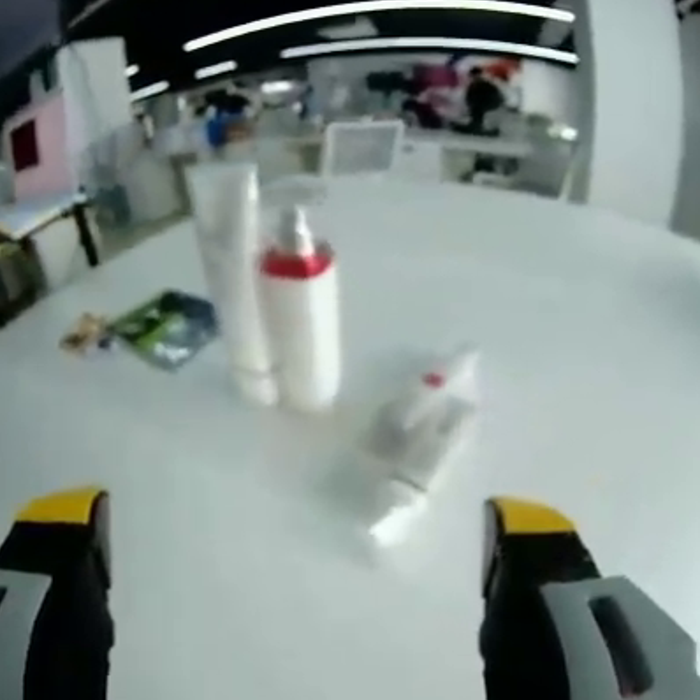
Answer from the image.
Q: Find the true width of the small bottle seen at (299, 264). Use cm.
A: About 4.8 cm
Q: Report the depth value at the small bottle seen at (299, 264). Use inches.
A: About 8.6 in
